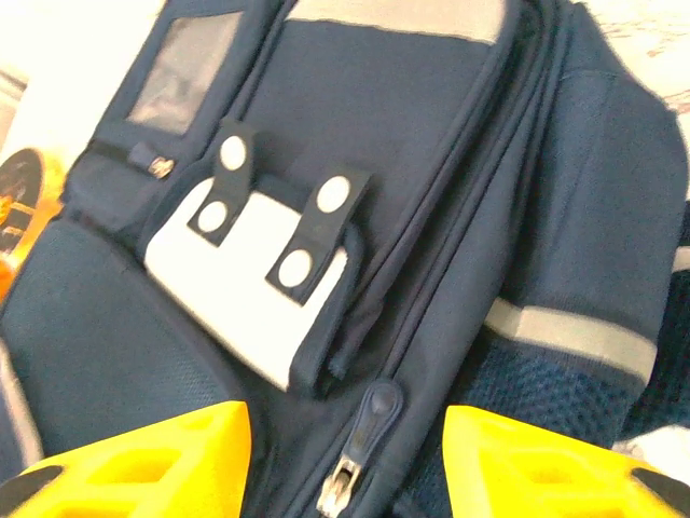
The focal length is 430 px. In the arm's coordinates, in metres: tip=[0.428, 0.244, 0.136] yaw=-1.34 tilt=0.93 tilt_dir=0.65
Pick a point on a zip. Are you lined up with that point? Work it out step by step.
Zip: pixel (382, 401)
Going straight down, the gripper lands at: (426, 430)
Offset right in the picture ≈ -0.013 m
Offset up in the picture ≈ 0.008 m
Picture right, in the arm's axes = (cos(yaw), sin(yaw)) = (cos(-1.34), sin(-1.34)) = (0.229, -0.973)
Picture up, in the arm's axes = (-sin(yaw), cos(yaw)) = (0.973, 0.229)
Move = offset right × picture right + offset up × picture up = -0.013 × (0.229, -0.973) + 0.008 × (0.973, 0.229) = (0.005, 0.014) m
Goal = tip + move = (0.428, 0.244) + (0.005, 0.014) = (0.433, 0.258) m
Length of the move = √(0.005² + 0.014²) = 0.015 m
Lined up (within 0.02 m)? 0.015 < 0.02, so yes
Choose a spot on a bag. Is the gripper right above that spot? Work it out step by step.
Bag: pixel (411, 173)
Going straight down, the gripper lands at: (426, 430)
Offset right in the picture ≈ 0.005 m, ignoring height (the point only appears left of the landing spot because of the viewpoint)
Offset up in the picture ≈ 0.089 m
Picture right, in the arm's axes = (cos(yaw), sin(yaw)) = (cos(-1.34), sin(-1.34)) = (0.229, -0.973)
Picture up, in the arm's axes = (-sin(yaw), cos(yaw)) = (0.973, 0.229)
Move = offset right × picture right + offset up × picture up = 0.005 × (0.229, -0.973) + 0.089 × (0.973, 0.229) = (0.088, 0.016) m
Goal = tip + move = (0.428, 0.244) + (0.088, 0.016) = (0.516, 0.260) m
Length of the move = √(0.088² + 0.016²) = 0.089 m
Lined up (within 0.02 m)? 0.089 ≥ 0.02, so no
